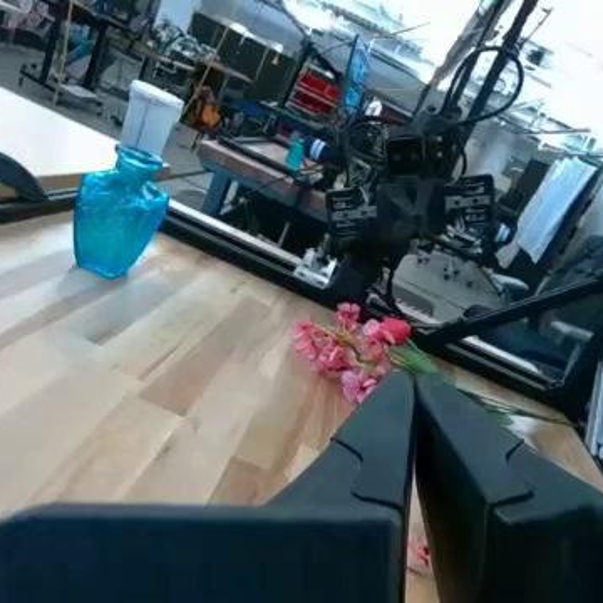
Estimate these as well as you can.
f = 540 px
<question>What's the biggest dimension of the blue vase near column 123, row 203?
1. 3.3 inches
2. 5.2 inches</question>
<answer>2. 5.2 inches</answer>
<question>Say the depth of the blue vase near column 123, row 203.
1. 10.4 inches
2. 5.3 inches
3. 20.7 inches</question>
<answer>3. 20.7 inches</answer>
